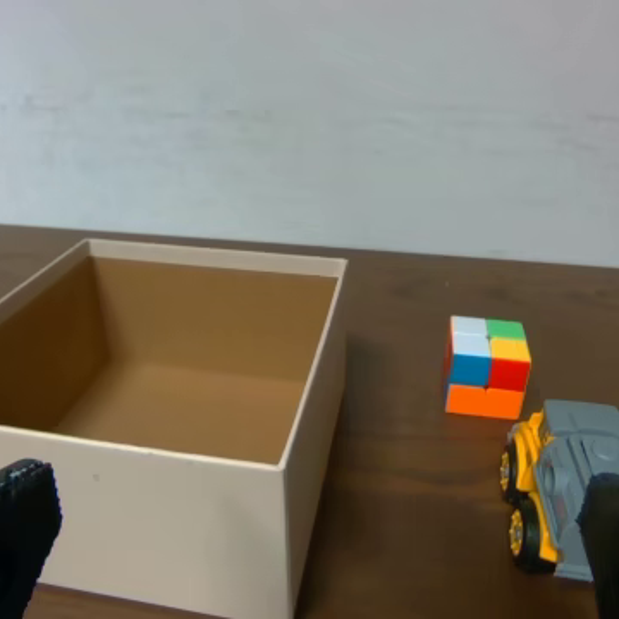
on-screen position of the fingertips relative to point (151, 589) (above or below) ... above
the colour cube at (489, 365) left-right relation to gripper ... right
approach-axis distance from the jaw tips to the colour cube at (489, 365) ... 0.24 meters
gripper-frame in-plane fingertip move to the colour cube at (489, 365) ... right: 0.11 meters, down: 0.11 meters
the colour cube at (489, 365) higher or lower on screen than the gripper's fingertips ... higher
